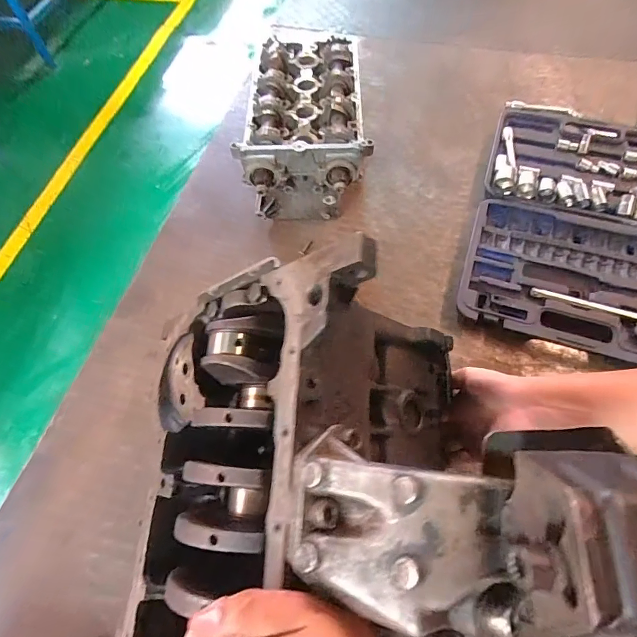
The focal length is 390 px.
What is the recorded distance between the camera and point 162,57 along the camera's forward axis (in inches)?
79.24

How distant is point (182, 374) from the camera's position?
447 mm

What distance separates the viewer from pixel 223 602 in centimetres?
21.8

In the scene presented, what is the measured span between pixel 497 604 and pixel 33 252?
73.68 inches

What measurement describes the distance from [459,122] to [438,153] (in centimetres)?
9.7

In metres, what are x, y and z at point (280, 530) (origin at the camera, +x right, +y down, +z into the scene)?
(-0.024, 0.135, 0.250)

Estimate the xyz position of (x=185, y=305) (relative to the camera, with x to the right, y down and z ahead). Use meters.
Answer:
(-0.256, -0.024, 0.760)

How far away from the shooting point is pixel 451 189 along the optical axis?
0.859 metres

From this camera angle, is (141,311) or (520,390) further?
(141,311)

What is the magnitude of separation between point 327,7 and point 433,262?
89.9 centimetres

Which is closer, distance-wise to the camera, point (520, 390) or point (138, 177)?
point (520, 390)

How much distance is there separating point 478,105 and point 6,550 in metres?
1.246

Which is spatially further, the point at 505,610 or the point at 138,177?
the point at 138,177

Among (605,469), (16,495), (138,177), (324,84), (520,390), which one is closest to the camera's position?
(605,469)

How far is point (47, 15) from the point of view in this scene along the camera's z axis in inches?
80.38

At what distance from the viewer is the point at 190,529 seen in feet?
1.009

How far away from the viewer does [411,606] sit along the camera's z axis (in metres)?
0.204

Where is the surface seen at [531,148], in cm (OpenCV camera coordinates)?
(46.0, -36.7, 84.9)

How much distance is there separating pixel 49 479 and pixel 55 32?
2.528 m

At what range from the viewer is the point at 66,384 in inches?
54.81

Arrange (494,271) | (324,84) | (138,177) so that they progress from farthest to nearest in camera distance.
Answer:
(138,177) → (324,84) → (494,271)

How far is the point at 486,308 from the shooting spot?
67.9cm

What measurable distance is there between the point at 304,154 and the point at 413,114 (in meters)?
0.463
